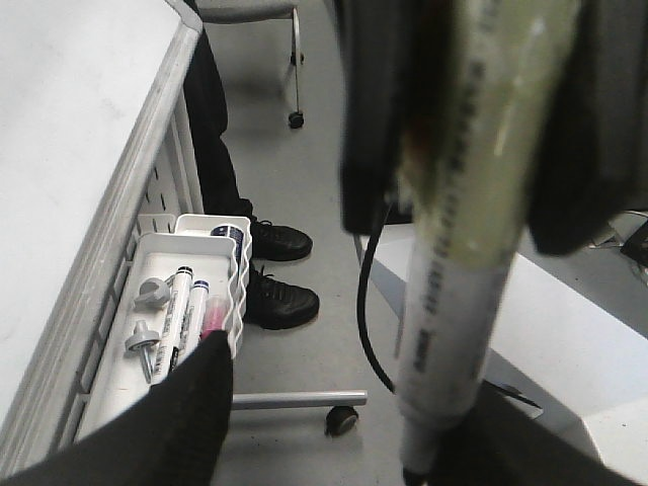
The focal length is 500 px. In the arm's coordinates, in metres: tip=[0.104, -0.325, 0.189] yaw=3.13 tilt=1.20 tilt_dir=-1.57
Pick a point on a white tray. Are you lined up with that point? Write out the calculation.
White tray: pixel (119, 385)
Going straight down, the gripper lands at: (322, 364)
Error right in the image ≈ -0.143 m
Error up in the image ≈ 0.127 m, ignoring height (the point only appears below the landing spot because of the viewpoint)
Image right, in the arm's axes = (cos(yaw), sin(yaw)) = (cos(3.13), sin(3.13)) = (-1.000, 0.012)
Image up, in the arm's axes = (-sin(yaw), cos(yaw)) = (-0.012, -1.000)
Move = error right × image right + error up × image up = -0.143 × (-1.000, 0.012) + 0.127 × (-0.012, -1.000) = (0.141, -0.129) m
Target = tip + move = (0.104, -0.325) + (0.141, -0.129) = (0.245, -0.454) m
Distance to move = √(0.141² + (-0.129)²) = 0.191 m
Lined up (within 0.02 m)? 0.191 ≥ 0.02, so no
